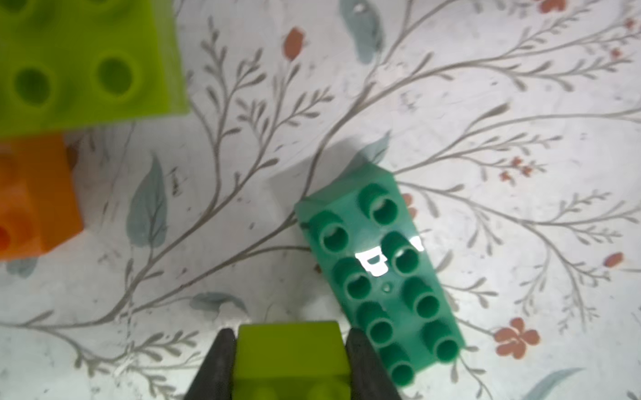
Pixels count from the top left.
In the depth comparison of the lime brick seen at [289, 367] and the mat seen at [542, 90], the closer one is the lime brick.
Straight-line distance, the lime brick seen at [289, 367] to the green brick seen at [381, 279]: 0.036 meters.
The camera sees point [0, 58] at a depth of 0.054 meters.
The direct distance between point [8, 206] and the mat seen at [542, 90] works out to 0.171 meters.
The segment joining point [0, 58] and point [134, 136] has a length of 0.042 meters.
